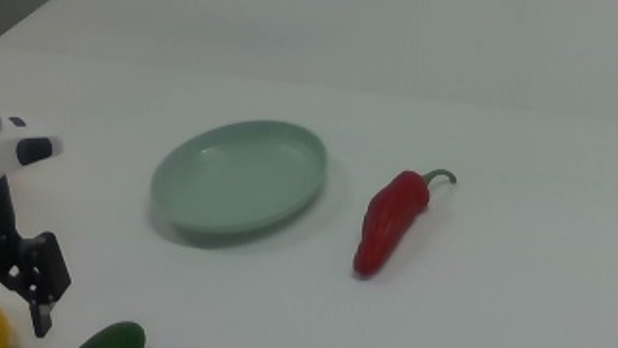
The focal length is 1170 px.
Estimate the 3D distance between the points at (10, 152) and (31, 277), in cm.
13.5
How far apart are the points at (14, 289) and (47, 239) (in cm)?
5.5
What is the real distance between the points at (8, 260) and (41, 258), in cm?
3.3
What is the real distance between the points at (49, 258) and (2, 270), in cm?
4.1
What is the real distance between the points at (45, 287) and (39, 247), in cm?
4.0
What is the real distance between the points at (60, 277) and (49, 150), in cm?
12.2
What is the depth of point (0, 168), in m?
0.999
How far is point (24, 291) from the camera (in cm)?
105.6
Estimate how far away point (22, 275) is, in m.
1.059
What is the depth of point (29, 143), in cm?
101.2
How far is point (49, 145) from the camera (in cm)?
102.5
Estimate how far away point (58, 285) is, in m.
1.062
